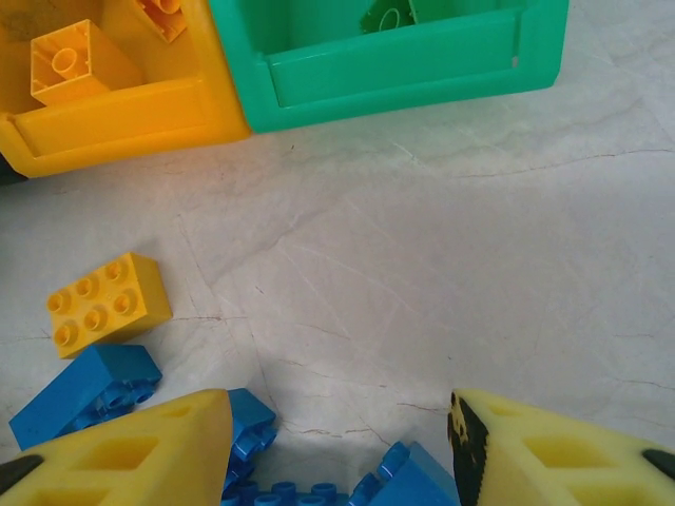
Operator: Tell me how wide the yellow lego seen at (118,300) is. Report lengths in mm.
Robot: Just about 35 millimetres.
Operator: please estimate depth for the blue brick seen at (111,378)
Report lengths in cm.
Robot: 16.2 centimetres, roughly.
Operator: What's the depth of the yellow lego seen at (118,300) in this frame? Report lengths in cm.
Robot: The yellow lego seen at (118,300) sits about 18.1 centimetres away.
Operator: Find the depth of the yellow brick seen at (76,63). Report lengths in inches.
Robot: The depth is 7.4 inches.
